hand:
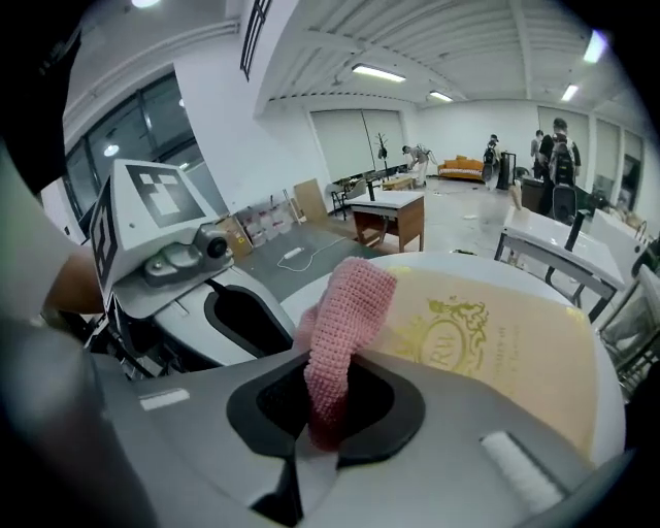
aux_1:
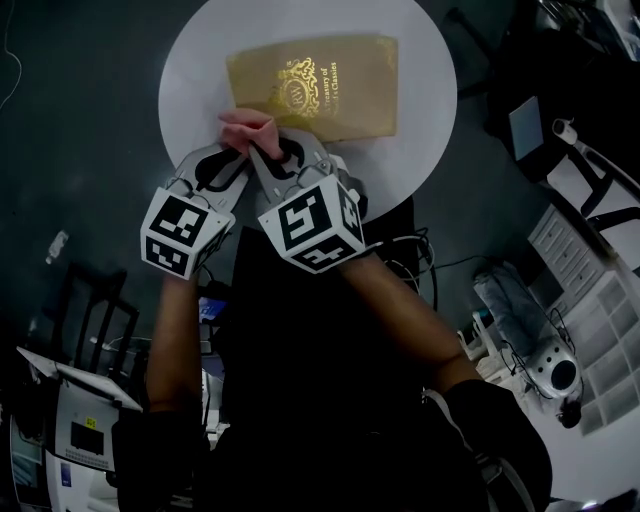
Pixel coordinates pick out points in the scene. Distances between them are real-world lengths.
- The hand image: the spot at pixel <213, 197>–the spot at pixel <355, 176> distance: 359 cm
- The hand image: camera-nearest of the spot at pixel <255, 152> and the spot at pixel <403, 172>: The spot at pixel <255, 152>
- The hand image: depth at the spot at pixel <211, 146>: 210 cm
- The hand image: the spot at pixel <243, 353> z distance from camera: 9 cm
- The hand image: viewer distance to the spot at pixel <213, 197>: 267 cm
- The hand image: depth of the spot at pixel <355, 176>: 400 cm
